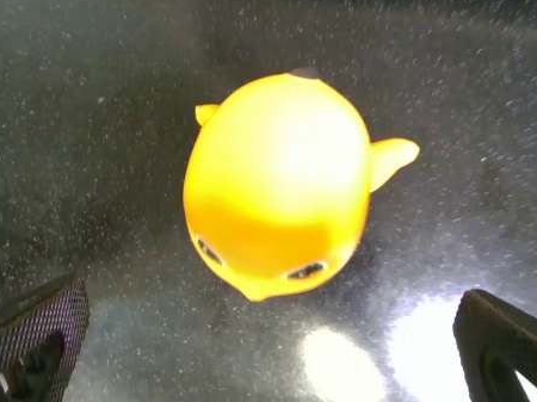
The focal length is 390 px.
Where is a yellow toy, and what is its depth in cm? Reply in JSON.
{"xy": [285, 171], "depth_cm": 10.5}
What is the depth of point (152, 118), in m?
0.255
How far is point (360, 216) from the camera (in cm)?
11.9
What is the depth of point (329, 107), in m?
0.112
